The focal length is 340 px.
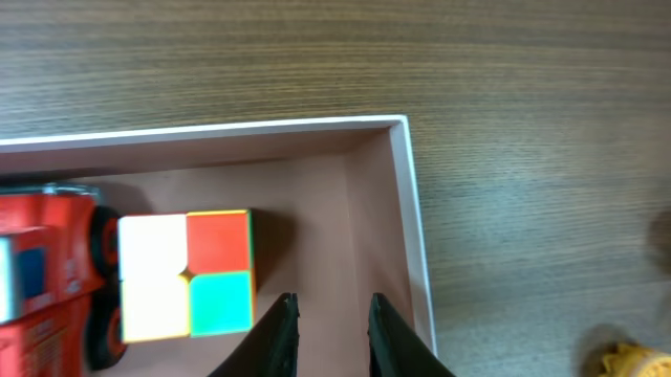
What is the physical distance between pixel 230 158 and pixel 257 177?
2.9 cm

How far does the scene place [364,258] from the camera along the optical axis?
18.1cm

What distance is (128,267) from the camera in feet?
0.433

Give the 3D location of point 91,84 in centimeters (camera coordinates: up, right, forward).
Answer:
(5.7, -13.1, 18.1)

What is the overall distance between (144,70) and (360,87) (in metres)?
0.123

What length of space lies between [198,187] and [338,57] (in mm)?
113

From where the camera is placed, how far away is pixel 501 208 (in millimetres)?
226

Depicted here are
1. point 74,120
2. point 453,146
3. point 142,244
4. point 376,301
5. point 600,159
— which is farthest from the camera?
point 600,159

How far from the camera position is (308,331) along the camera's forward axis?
0.643 feet

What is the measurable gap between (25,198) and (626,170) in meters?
0.352

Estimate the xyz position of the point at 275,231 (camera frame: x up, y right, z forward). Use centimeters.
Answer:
(-2.4, -3.5, 19.4)

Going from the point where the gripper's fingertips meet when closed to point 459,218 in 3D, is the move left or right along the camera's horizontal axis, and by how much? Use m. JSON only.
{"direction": "right", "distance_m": 0.081}

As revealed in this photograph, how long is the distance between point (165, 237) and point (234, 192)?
2.31 inches

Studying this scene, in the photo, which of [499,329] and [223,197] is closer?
[223,197]

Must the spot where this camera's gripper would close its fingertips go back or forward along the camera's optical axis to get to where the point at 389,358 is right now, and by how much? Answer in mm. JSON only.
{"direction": "back", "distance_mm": 31}

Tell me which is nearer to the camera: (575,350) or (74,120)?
(74,120)

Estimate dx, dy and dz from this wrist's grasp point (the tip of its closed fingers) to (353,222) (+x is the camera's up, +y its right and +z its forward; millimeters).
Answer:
(15, 11, 98)

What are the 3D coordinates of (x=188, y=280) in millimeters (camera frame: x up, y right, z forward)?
(-36, -59, 134)

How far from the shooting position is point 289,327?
3.09 inches

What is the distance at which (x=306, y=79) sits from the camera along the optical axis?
0.204 m

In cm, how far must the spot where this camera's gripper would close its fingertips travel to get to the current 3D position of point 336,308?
11.1

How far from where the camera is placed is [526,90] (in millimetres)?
234

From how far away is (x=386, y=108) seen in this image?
0.699 feet

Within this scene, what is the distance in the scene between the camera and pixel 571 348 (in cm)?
23.3

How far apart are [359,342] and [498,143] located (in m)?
0.157

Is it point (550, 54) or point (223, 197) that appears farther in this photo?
point (550, 54)

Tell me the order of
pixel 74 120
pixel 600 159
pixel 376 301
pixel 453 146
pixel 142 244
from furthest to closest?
pixel 600 159 > pixel 453 146 > pixel 74 120 > pixel 142 244 > pixel 376 301
